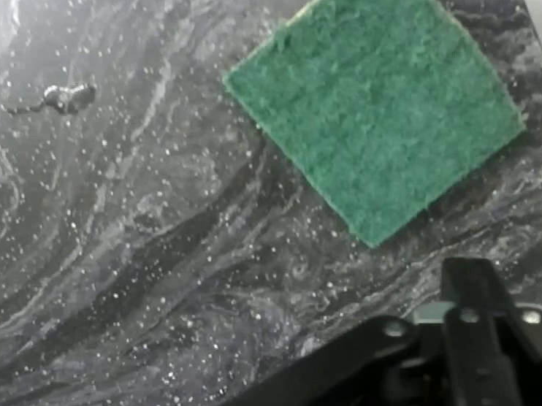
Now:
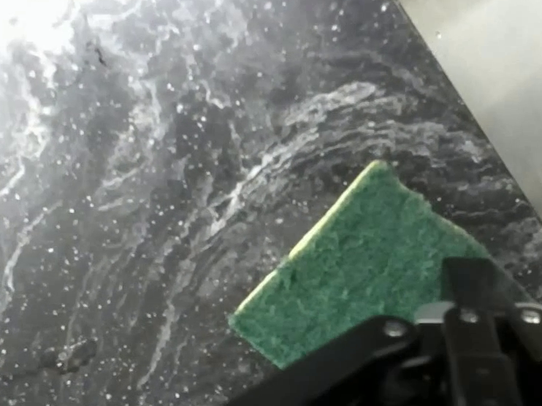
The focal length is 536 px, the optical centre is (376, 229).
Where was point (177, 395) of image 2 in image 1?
[168, 151]
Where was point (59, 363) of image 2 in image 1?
[60, 103]
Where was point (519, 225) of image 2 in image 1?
[514, 34]
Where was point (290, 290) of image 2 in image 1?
[283, 54]
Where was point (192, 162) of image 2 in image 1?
out of view
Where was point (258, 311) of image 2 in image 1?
[251, 71]
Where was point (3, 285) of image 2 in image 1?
[9, 18]
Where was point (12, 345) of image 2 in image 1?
[17, 78]
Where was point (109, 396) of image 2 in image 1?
[104, 143]
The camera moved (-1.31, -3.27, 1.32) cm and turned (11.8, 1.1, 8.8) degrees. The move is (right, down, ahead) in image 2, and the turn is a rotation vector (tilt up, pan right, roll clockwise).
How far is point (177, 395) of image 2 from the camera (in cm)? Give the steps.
In image 1: (168, 151)
Lens distortion: small
With the camera's turn undone = (168, 151) rotated by (-11.8, -1.1, -8.8) degrees = (156, 295)
Disparity in y = 295 - 395 = -100 px
Pixels from centre = 295 - 229 = 66 px
Depth = (focal length * move down - pixels from centre * move ahead) / disparity = (536 * (-3.27) - 66 * 1.32) / (-100) = (-1752.72 - 87.12) / (-100) = -1839.84 / (-100) = 18.4 cm
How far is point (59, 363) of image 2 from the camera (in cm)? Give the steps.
In image 1: (60, 103)
Lens distortion: small
With the camera's turn undone = (60, 103) rotated by (-11.8, -1.1, -8.8) degrees = (45, 264)
Disparity in y = 264 - 363 = -99 px
Pixels from centre = 264 - 229 = 35 px
Depth = (focal length * move down - pixels from centre * move ahead) / disparity = (536 * (-3.27) - 35 * 1.32) / (-99) = (-1752.72 - 46.2) / (-99) = -1798.92 / (-99) = 18.2 cm
